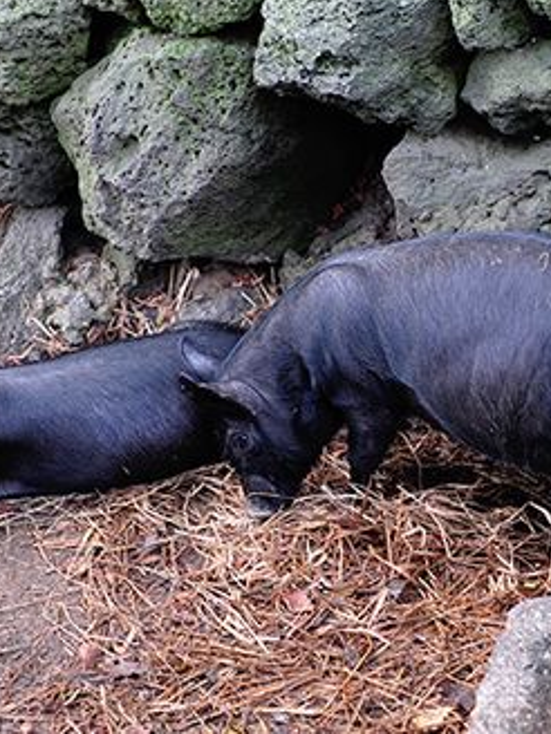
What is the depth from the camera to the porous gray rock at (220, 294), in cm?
555.9
